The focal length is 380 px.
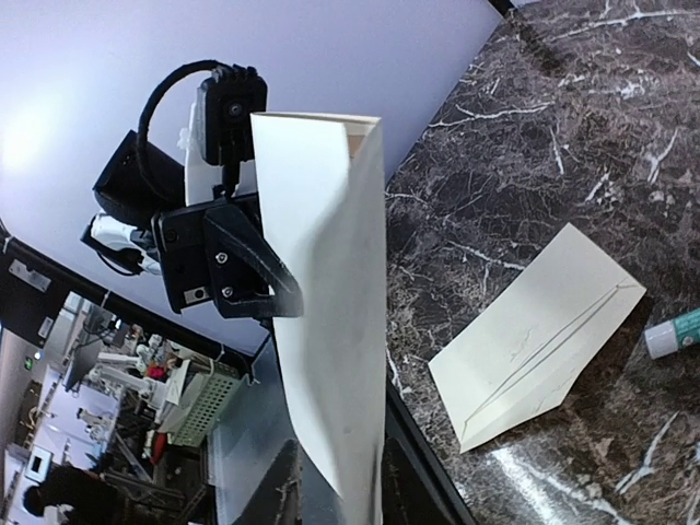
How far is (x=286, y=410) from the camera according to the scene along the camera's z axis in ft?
1.994

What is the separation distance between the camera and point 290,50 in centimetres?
60.7

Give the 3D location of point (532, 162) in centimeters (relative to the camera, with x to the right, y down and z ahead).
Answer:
(24.0, -12.6, 41.4)

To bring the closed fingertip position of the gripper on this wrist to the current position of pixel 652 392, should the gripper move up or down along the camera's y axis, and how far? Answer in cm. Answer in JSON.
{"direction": "down", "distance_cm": 4.3}

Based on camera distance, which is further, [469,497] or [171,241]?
[469,497]

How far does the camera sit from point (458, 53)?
68.7cm

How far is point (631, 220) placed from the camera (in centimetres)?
27.2

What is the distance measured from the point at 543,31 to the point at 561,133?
10.89 inches

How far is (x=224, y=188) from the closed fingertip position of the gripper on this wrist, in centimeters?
17.4

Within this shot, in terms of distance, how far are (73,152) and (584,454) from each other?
33.27 inches

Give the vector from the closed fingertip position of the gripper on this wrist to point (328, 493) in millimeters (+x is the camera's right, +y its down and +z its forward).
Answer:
(-15, 245, 328)

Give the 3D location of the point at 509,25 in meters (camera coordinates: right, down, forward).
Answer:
(0.339, -0.475, 0.594)

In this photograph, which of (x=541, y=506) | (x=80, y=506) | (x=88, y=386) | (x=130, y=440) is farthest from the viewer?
(x=88, y=386)

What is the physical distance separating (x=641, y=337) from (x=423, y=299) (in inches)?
10.99

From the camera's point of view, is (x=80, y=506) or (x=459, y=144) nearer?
(x=459, y=144)

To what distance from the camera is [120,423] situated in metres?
3.026

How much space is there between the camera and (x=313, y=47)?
0.615 metres

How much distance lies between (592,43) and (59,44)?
88.3 centimetres

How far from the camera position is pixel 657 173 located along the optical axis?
0.851 ft

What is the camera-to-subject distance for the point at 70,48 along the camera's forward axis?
0.482m

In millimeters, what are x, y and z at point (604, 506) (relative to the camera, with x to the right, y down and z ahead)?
(192, 177, 184)

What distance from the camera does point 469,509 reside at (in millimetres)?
273

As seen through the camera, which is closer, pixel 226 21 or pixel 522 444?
pixel 522 444

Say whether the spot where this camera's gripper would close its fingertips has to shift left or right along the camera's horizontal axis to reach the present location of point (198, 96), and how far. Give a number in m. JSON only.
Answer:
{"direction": "left", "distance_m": 0.075}

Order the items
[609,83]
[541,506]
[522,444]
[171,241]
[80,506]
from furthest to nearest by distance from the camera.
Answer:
1. [80,506]
2. [609,83]
3. [522,444]
4. [541,506]
5. [171,241]

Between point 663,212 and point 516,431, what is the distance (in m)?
0.236

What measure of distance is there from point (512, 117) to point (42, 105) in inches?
31.97
